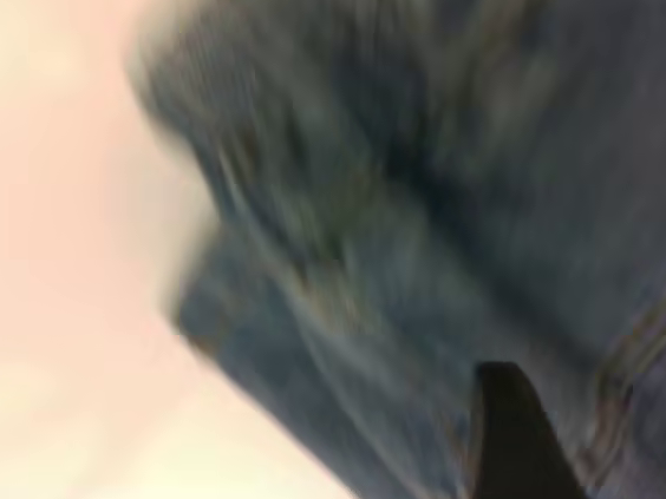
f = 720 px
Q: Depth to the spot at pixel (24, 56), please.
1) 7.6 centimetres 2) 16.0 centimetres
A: 2)
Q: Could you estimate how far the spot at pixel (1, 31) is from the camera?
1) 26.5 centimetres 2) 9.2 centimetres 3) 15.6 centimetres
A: 3)
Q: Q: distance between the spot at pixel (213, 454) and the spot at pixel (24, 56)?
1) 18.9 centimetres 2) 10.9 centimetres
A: 2)
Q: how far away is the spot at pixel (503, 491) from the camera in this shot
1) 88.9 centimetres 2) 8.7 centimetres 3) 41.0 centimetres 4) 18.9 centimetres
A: 2)
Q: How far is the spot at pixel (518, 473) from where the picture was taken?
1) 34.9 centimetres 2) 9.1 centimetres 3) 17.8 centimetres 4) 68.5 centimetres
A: 2)
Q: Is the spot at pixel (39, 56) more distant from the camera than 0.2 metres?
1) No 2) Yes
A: 1)
